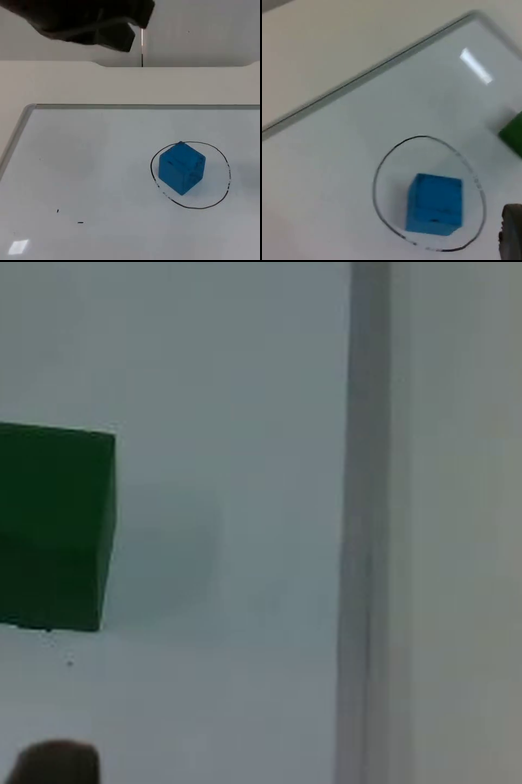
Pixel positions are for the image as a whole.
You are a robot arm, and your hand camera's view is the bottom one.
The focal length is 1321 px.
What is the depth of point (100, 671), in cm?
43.4
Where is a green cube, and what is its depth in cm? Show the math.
Position in the image: (33, 528)
Endpoints: (18, 625), (37, 426)
Span in the image = √((37 − 18)² + (625 − 426)²) = 200 px
Physical span ≈ 6.7 cm
Distance = focal length × physical span / span in the image = 1321 × 6.7 / 200 = 44.3 cm
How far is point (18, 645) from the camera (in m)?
0.440
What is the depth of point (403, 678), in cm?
43.6
